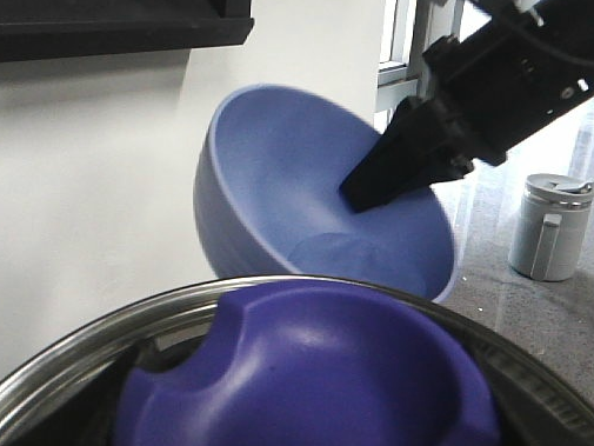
(1) Camera-to-pixel (529, 303) range?
Solution: ~28.3 inches.
(2) how far away is pixel (160, 93) from the camera in this shot
Solution: ~20.5 inches.
(3) How far does pixel (154, 95) lie from the point of view of this shot?
Solution: ~20.4 inches.
(4) Say the depth of pixel (287, 145).
Solution: ~13.2 inches.
(5) If I'm looking through this camera, how far away is pixel (60, 399)?
Solution: ~3.4 inches.
(6) How far is pixel (138, 164) from me, looking through this camera?
Solution: ~20.6 inches.
(7) Camera-to-pixel (555, 190) range?
Solution: ~29.3 inches.
(8) Estimate how far pixel (287, 145) lies from pixel (160, 93) in the physical scene.
Solution: ~9.1 inches.
